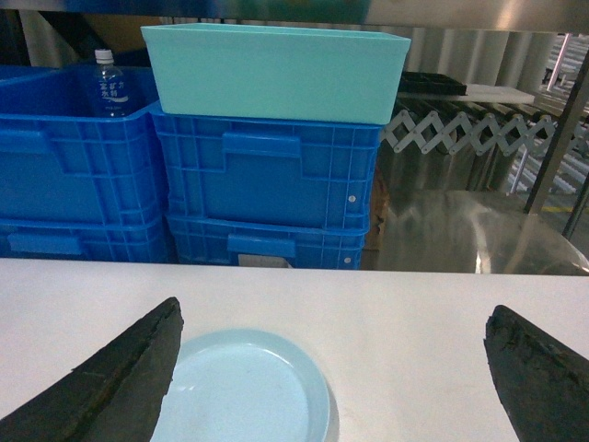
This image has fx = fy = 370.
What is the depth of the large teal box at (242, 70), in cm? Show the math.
Real size ≈ 29.9 cm
Endpoints: (153, 67), (398, 78)
Apparent size = sqrt((398 - 153)^2 + (78 - 67)^2) = 245 px
Depth = focal length * real size / apparent size = 370 * 29.9 / 245 = 45.2 cm
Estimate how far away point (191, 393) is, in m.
0.361
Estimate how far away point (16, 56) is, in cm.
109.0
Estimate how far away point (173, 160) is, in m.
0.524
